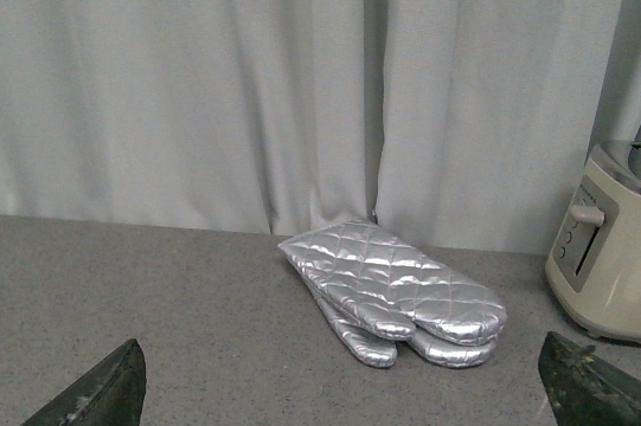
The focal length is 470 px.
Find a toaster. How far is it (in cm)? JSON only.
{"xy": [609, 257], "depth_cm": 48.6}
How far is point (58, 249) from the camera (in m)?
0.662
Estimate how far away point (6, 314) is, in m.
0.546
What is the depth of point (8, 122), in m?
0.654
